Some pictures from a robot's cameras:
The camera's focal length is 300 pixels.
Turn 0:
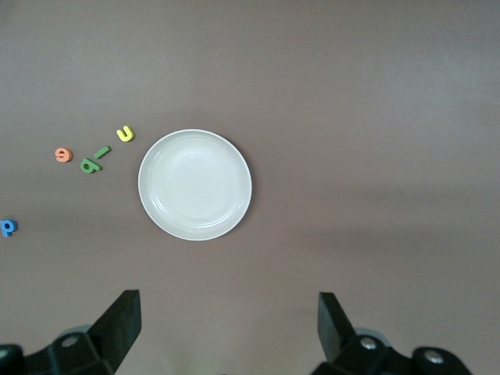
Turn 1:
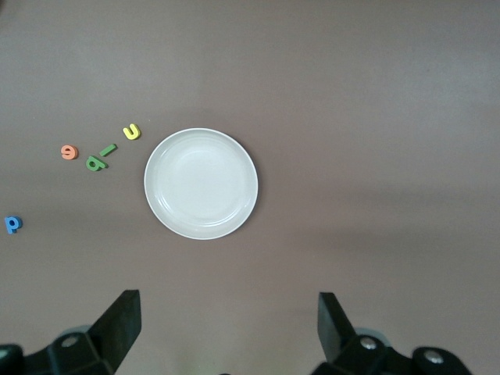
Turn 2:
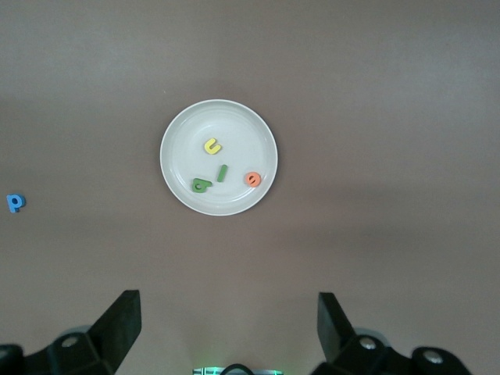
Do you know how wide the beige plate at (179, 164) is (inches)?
7.8 in wide.

